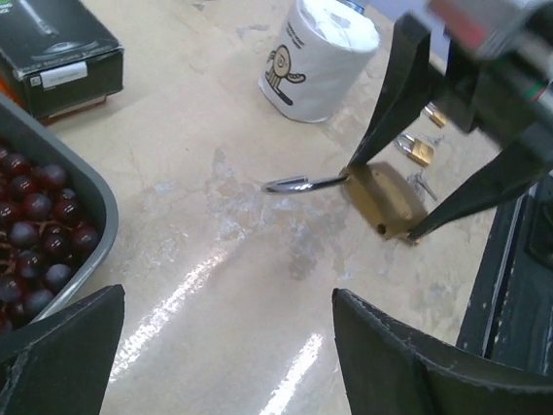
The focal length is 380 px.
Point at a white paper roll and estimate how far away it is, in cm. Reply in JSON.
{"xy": [327, 43], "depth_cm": 40.2}
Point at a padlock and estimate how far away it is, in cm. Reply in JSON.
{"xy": [420, 153], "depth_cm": 53.6}
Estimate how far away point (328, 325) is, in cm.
36.8
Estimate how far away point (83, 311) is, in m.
0.115
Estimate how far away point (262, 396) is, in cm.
31.7
